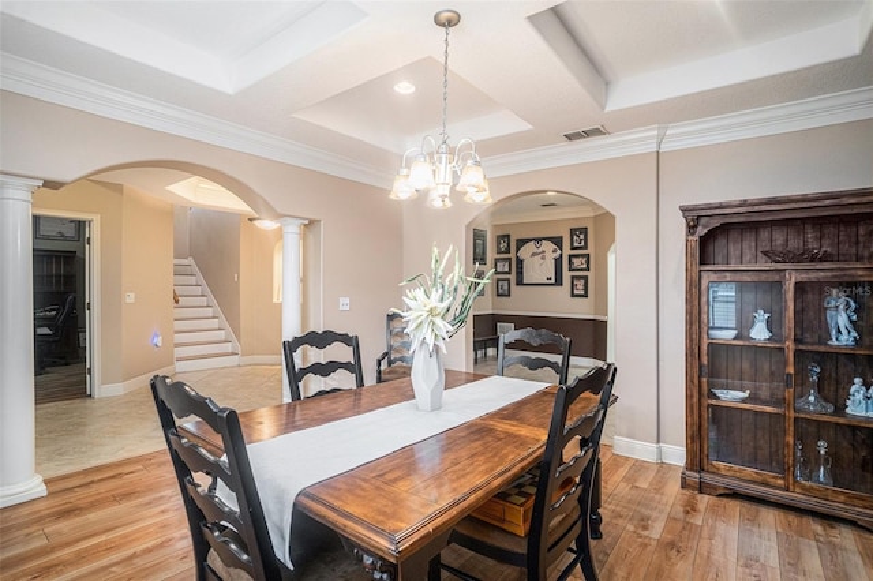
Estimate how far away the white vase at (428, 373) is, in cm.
197.4
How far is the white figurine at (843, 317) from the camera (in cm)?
262.9
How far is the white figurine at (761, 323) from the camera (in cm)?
284.4
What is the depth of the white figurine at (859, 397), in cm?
256.2
